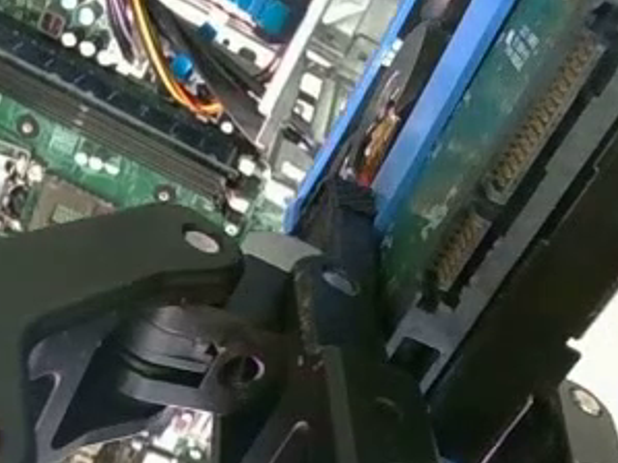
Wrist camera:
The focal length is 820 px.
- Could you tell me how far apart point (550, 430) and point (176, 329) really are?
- Roughly 5.3 centimeters.
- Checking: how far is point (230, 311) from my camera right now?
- The depth is 10.9 centimeters.
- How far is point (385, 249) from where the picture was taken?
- Roughly 13.7 centimeters.
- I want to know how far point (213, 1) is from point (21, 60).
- Looks like 10.5 centimeters.
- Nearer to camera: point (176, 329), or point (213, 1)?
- Point (176, 329) is nearer.
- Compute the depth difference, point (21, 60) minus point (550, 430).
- Just about 28.1 centimeters.
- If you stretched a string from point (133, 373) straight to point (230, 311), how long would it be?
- The distance is about 1.5 centimeters.
